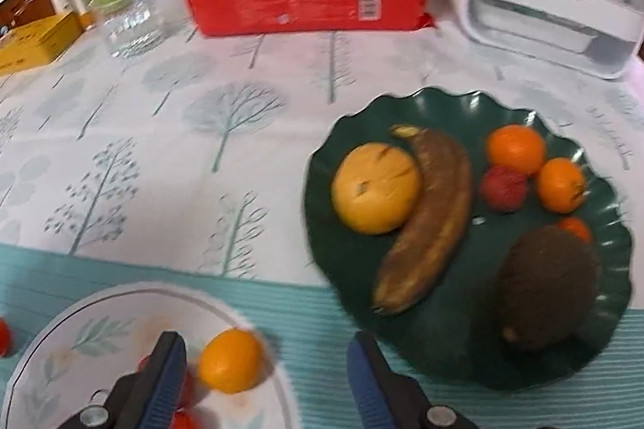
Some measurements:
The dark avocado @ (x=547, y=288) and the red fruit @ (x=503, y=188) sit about 8.9 cm from each other.
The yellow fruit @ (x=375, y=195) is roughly 5.1 cm across.
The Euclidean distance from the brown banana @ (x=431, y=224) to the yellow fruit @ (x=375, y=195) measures 3.6 cm.
